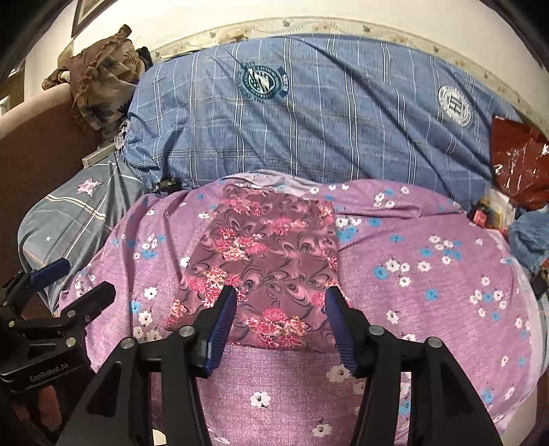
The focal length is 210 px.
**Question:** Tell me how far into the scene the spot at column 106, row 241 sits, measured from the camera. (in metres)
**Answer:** 0.369 m.

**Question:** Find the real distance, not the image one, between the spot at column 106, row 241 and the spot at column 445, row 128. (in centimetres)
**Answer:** 86.0 cm.

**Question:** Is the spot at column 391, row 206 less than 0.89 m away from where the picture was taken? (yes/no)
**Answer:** Yes.

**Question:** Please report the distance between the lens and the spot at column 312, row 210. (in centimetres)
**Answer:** 36.7 cm.

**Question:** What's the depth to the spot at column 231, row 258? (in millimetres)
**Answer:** 282 mm.

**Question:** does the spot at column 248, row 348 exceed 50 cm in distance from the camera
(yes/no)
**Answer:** No.

